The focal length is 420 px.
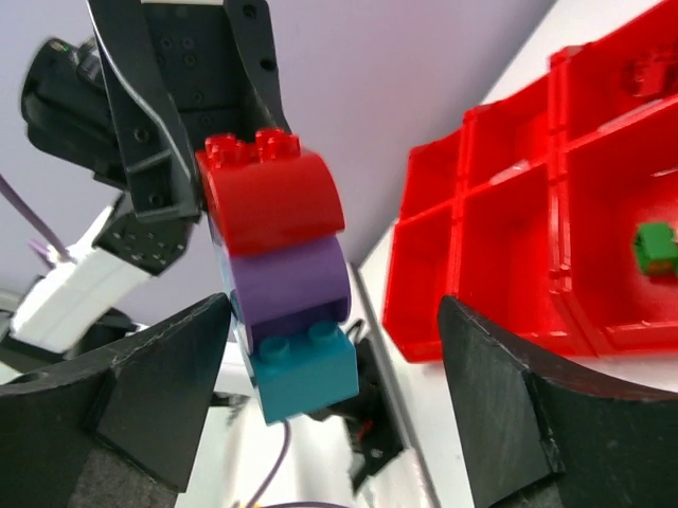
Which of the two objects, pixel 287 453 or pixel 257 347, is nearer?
pixel 257 347

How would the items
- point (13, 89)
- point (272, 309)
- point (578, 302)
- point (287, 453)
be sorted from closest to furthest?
1. point (272, 309)
2. point (578, 302)
3. point (13, 89)
4. point (287, 453)

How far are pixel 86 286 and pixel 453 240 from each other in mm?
364

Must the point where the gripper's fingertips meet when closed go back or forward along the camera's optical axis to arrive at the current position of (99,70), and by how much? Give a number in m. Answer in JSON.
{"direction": "forward", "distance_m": 0.099}

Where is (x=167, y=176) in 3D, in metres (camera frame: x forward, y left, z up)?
(0.191, 0.083, 0.035)

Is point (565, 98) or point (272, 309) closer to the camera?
point (272, 309)

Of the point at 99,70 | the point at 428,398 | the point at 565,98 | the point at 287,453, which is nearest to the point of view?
the point at 99,70

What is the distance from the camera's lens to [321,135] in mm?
687

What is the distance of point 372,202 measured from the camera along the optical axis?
2.535 ft

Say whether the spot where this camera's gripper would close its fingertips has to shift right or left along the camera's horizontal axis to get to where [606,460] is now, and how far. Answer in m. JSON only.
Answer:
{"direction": "right", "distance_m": 0.040}

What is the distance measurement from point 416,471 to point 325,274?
17.78 inches

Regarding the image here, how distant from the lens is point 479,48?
2.141 feet

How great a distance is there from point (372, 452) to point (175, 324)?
509mm

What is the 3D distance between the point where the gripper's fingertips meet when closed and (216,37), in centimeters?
14.7

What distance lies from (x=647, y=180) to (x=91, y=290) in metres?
0.512

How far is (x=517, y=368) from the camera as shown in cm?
8.2

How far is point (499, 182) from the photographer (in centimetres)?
42.4

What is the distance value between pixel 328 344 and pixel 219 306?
4.2cm

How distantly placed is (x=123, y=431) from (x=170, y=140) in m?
0.103

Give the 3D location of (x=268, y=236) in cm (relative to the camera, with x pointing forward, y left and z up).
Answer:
(10.8, 2.0, 0.4)

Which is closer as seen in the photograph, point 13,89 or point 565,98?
point 565,98

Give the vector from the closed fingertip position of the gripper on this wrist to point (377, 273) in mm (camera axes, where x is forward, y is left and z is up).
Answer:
(586, -59, -20)

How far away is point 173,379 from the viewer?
0.103m

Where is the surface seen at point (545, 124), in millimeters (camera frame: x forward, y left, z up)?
(512, -245, 158)

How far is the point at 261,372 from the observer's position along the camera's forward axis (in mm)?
115

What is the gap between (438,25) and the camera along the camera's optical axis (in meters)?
0.625

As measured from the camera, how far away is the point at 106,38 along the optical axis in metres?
0.169
